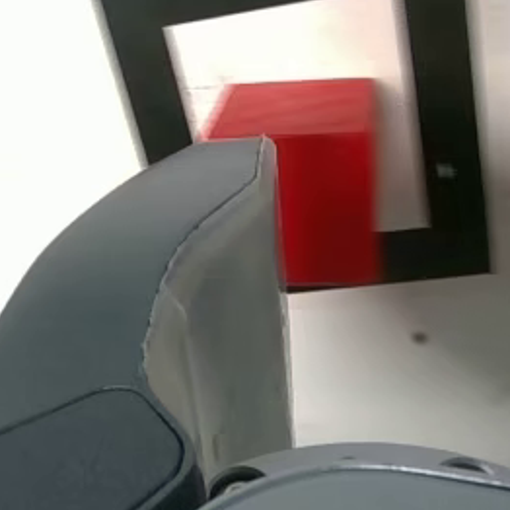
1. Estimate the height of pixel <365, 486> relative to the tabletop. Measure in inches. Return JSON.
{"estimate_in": 6.2}
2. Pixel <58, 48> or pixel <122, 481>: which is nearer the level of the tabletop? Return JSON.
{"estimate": "pixel <58, 48>"}
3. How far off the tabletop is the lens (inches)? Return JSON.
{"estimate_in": 7.9}
